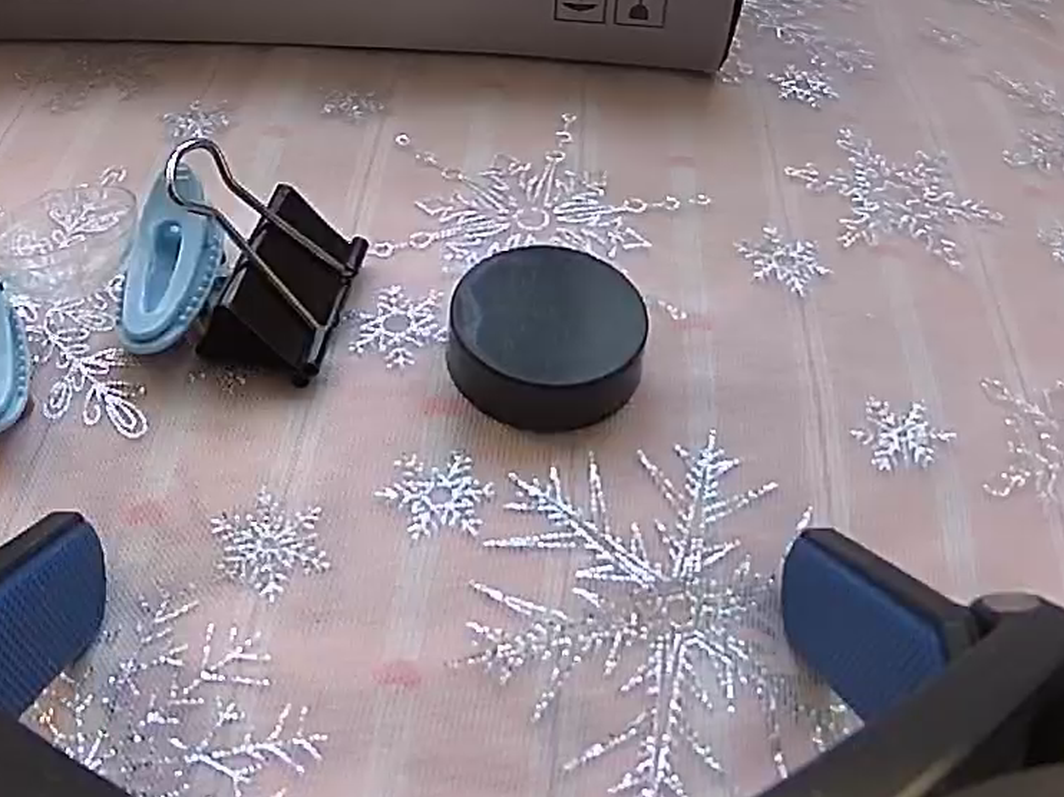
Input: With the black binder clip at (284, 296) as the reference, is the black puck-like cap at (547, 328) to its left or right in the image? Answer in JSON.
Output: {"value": "right"}
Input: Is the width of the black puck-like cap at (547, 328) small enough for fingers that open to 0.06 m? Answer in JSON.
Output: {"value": true}
